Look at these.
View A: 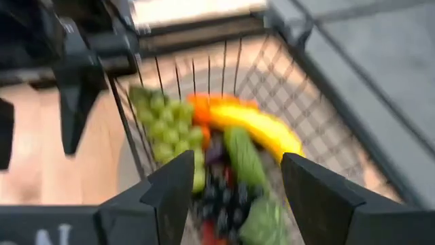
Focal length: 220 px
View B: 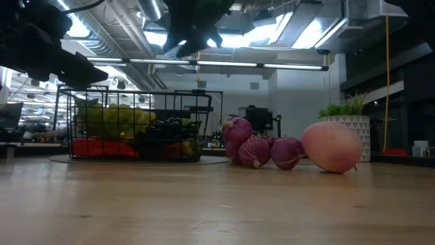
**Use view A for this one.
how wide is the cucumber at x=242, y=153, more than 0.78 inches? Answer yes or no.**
yes

